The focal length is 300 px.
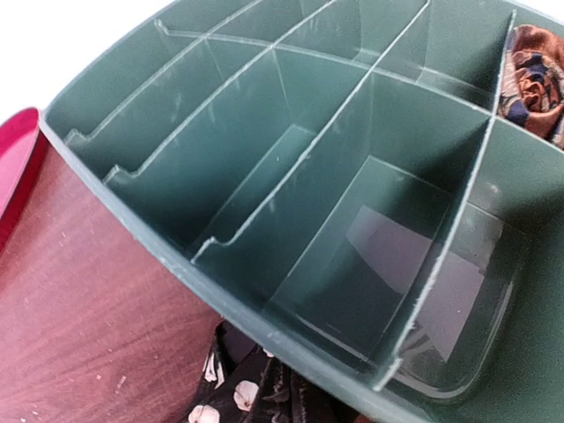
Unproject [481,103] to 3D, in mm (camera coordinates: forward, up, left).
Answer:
(184, 80, -148)

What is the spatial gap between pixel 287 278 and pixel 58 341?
6.85 inches

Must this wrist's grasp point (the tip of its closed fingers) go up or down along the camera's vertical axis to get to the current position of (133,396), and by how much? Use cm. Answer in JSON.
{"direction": "down", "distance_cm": 5.3}

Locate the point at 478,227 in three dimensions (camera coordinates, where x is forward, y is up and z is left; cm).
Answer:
(14.4, -1.0, -10.7)

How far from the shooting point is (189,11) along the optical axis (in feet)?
0.67

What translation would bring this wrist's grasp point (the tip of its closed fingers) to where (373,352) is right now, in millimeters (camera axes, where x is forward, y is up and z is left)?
(35, -13, -39)

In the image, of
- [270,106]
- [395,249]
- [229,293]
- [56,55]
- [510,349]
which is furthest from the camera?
[56,55]

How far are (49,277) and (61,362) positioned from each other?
7.2 cm

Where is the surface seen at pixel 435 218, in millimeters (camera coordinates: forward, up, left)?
(152, -5, -83)

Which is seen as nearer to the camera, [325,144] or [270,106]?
[325,144]

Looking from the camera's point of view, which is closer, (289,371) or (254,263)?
(289,371)

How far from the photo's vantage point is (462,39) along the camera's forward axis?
167 mm

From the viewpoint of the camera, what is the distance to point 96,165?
14.9cm

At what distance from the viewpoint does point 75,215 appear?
0.689 feet

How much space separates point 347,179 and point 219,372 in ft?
0.39

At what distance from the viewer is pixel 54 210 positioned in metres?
0.22

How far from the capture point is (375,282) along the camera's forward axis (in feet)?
0.47

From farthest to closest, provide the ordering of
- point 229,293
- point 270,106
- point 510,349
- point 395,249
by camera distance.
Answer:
point 270,106, point 395,249, point 510,349, point 229,293

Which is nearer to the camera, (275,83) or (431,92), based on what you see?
(431,92)

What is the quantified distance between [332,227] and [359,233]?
0.01 m

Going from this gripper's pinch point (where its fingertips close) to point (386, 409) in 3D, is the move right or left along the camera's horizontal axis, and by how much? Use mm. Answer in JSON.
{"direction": "right", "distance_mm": 19}

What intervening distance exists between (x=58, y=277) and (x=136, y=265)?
0.272 feet

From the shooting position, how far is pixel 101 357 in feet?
0.48

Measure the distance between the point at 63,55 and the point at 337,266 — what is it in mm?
497

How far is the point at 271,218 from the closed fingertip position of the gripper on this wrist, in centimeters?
5.8

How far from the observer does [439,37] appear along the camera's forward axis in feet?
0.59

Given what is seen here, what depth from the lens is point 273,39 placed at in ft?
0.73
